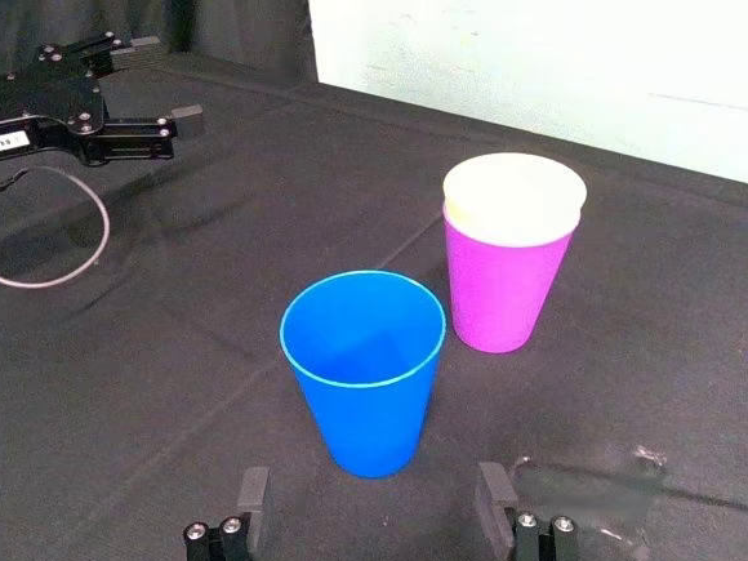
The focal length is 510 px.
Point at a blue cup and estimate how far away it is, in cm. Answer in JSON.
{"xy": [365, 368], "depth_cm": 25.3}
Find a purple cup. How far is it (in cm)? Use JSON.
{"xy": [504, 290], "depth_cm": 24.4}
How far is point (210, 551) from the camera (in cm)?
14.7
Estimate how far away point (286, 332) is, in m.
0.199
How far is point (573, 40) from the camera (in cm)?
64.2
